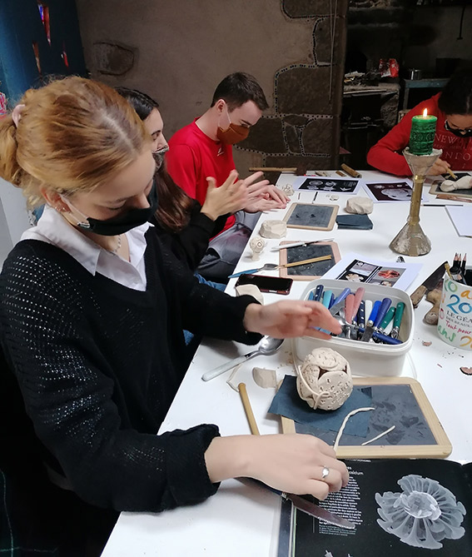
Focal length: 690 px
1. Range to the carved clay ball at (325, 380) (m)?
1.03
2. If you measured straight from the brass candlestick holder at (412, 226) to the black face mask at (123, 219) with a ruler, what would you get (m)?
0.76
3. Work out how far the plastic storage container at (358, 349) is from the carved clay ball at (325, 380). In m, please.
0.10
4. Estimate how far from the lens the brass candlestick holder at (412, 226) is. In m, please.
1.53
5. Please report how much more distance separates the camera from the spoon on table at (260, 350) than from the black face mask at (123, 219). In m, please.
0.19
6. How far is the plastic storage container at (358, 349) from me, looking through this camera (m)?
1.10
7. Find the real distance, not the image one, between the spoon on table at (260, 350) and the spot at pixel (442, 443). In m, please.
0.35
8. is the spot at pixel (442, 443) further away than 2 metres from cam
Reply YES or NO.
NO.
